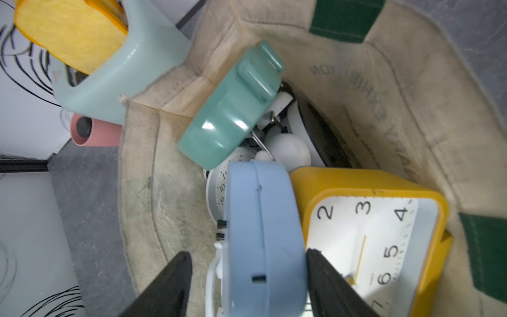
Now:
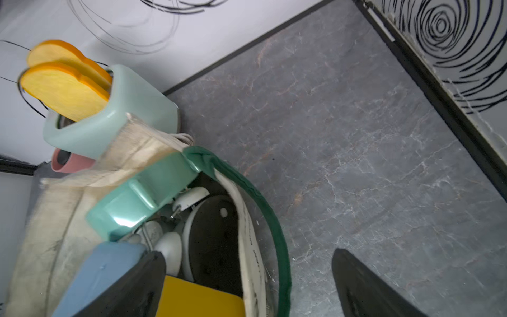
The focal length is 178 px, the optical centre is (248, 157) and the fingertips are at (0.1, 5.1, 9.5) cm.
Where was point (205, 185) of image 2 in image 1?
[287, 90]
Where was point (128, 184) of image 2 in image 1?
[239, 72]
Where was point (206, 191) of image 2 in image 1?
[290, 96]
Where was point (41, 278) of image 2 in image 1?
[146, 218]
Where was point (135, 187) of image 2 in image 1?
[249, 71]
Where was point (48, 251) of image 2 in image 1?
[144, 189]
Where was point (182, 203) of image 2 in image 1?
[275, 107]
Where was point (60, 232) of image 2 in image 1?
[149, 166]
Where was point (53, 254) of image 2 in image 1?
[148, 193]
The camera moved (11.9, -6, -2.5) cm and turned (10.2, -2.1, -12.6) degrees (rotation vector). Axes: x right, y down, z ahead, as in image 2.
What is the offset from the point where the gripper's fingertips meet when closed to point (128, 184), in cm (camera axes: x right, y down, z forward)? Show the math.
Same point in image 1: (239, 72)
Lens distortion: small
Without the rotation = (239, 72) rotated by (-10.2, 2.1, 12.6) degrees = (260, 109)
Disparity in x = 260 - 128 = 132 px
Pixels from centre = 260 - 248 = 12 px
Depth = (focal length * move right - pixels from centre * move ahead) / disparity = (178 * 11.9 - 12 * (-2.5)) / 132 = (2118.2 - (-30)) / 132 = 2148.2 / 132 = 16.3 cm
Right of the camera: about -11.0 cm
Down from the camera: about 2.3 cm
Offset = (right, down, depth) - fingertips = (-11.0, 2.3, 16.3) - (0.1, 5.1, 9.5) = (-11.1, -2.8, 6.8) cm
Would closing now pinch that exact spot? no
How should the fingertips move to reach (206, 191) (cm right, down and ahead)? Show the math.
Same point in image 1: (290, 96)
Lens distortion: small
Without the rotation = (290, 96) rotated by (-10.2, 2.1, 12.6) degrees = (304, 140)
Disparity in x = 304 - 206 = 98 px
Pixels from centre = 304 - 248 = 56 px
Depth = (focal length * move right - pixels from centre * move ahead) / disparity = (178 * 11.9 - 56 * (-2.5)) / 98 = (2118.2 - (-140)) / 98 = 2258.2 / 98 = 23.0 cm
Right of the camera: about -5.4 cm
Down from the camera: about 4.1 cm
Offset = (right, down, depth) - fingertips = (-5.4, 4.1, 23.0) - (0.1, 5.1, 9.5) = (-5.5, -1.0, 13.5) cm
Would closing now pinch that exact spot? no
